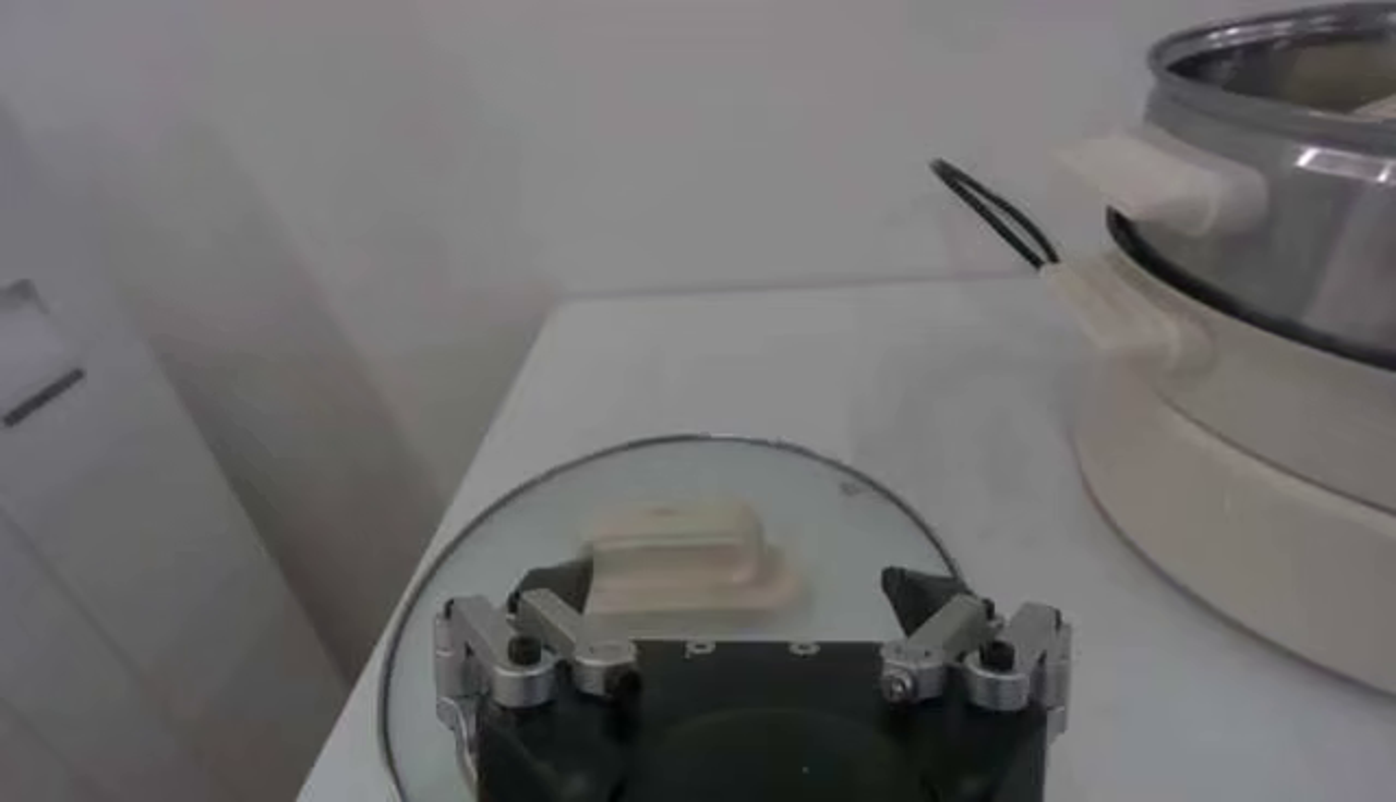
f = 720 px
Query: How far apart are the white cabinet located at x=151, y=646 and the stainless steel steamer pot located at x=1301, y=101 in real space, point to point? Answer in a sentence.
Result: The distance is about 81.0 centimetres.
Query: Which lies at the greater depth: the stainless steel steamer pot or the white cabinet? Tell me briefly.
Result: Looks like the white cabinet.
